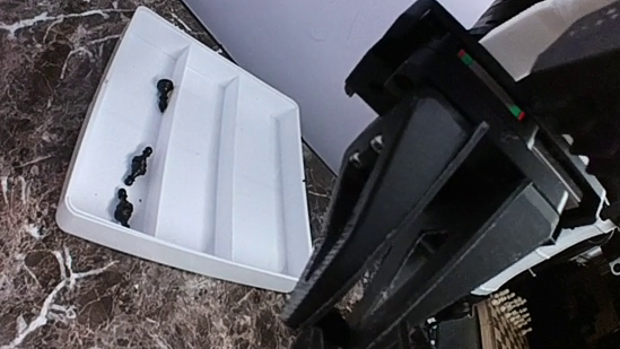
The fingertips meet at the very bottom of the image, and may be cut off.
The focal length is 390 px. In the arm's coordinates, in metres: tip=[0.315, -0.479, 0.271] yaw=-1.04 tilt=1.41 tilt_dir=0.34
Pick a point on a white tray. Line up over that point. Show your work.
White tray: at (219, 199)
Going straight down, the gripper lands at: (361, 343)
Error right in the picture ≈ 0.050 m (measured in the arm's xy plane; from this camera angle, the point appears left of the landing spot)
Error up in the picture ≈ 0.231 m
Picture right, in the arm's axes = (cos(yaw), sin(yaw)) = (cos(-1.04), sin(-1.04)) = (0.506, -0.862)
Picture up, in the arm's axes = (-sin(yaw), cos(yaw)) = (0.862, 0.506)
Move = error right · picture right + error up · picture up = 0.050 · (0.506, -0.862) + 0.231 · (0.862, 0.506) = (0.224, 0.074) m
Goal = tip + move = (0.315, -0.479) + (0.224, 0.074) = (0.539, -0.405) m
Length of the move = √(0.224² + 0.074²) = 0.236 m
Already lined up (within 0.02 m)? 0.236 ≥ 0.02, so no
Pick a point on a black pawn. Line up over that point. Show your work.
Black pawn: at (124, 210)
Going straight down, the gripper lands at: (361, 343)
Error right in the picture ≈ -0.036 m
Error up in the picture ≈ 0.151 m
Picture right, in the arm's axes = (cos(yaw), sin(yaw)) = (cos(-1.04), sin(-1.04)) = (0.506, -0.862)
Picture up, in the arm's axes = (-sin(yaw), cos(yaw)) = (0.862, 0.506)
Move = error right · picture right + error up · picture up = -0.036 · (0.506, -0.862) + 0.151 · (0.862, 0.506) = (0.112, 0.107) m
Goal = tip + move = (0.315, -0.479) + (0.112, 0.107) = (0.427, -0.372) m
Length of the move = √(0.112² + 0.107²) = 0.155 m
Already lined up (within 0.02 m)? 0.155 ≥ 0.02, so no
